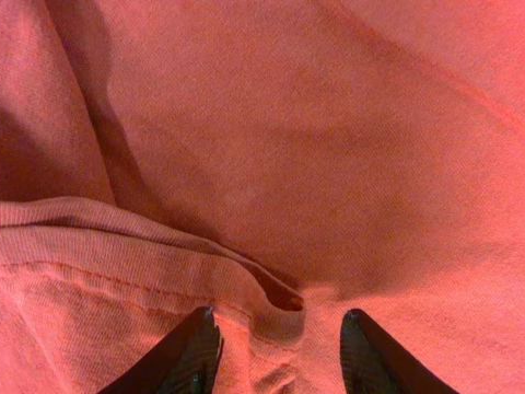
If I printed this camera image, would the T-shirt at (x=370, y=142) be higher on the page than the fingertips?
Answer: yes
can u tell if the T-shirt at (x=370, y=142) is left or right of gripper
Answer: right
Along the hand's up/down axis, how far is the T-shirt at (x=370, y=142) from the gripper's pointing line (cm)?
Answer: 4.1cm up
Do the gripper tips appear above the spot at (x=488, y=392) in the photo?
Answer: yes
